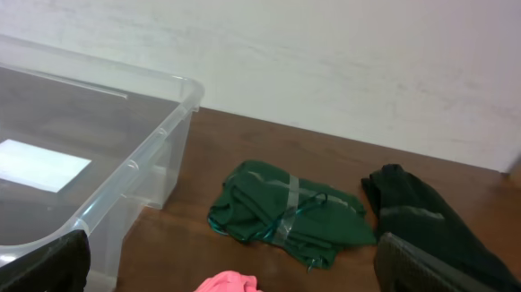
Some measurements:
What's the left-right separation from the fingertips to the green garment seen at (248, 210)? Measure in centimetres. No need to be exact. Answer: 2 cm right
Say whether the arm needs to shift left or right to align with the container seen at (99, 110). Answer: left
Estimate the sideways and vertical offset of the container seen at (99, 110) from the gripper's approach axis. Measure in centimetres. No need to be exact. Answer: 17 cm left, 4 cm down
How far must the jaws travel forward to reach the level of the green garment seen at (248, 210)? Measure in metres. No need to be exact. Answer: 0.19 m
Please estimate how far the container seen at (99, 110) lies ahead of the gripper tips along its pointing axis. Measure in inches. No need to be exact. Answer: 11 in
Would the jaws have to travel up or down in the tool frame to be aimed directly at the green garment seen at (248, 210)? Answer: down
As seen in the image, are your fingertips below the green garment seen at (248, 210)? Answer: yes
